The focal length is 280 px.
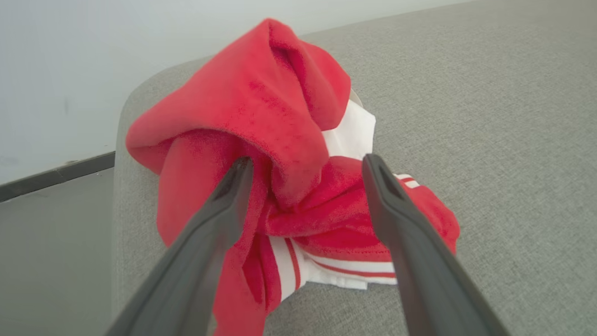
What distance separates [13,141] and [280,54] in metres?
0.791

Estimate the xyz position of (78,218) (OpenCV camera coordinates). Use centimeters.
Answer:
(-51.6, 11.8, 63.2)

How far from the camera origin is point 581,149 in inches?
9.67

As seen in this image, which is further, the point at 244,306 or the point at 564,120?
the point at 564,120

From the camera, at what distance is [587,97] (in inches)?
11.46

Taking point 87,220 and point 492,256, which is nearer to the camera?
point 492,256

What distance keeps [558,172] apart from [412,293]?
9.84 inches

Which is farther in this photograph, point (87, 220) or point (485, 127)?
point (87, 220)

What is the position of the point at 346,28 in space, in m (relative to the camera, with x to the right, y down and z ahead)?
(0.071, -0.208, 0.404)

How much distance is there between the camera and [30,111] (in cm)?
56.1

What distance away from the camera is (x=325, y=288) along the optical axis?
0.169 m

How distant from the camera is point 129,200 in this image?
0.772ft

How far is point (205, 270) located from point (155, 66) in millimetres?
669

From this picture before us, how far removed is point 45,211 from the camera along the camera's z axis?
642mm

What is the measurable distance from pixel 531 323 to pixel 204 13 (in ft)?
2.240

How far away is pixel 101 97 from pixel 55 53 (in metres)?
0.123

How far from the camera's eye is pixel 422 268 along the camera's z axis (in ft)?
0.224

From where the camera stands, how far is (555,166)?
234 mm

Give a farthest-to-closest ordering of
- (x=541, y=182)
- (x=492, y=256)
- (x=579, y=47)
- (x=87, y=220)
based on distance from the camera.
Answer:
(x=87, y=220) → (x=579, y=47) → (x=541, y=182) → (x=492, y=256)

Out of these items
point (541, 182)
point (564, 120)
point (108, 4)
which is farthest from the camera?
point (108, 4)

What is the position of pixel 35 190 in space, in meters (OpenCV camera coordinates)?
(-0.678, 0.060, 0.682)

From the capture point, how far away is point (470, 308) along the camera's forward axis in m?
0.059

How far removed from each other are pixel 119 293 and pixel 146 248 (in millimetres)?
35
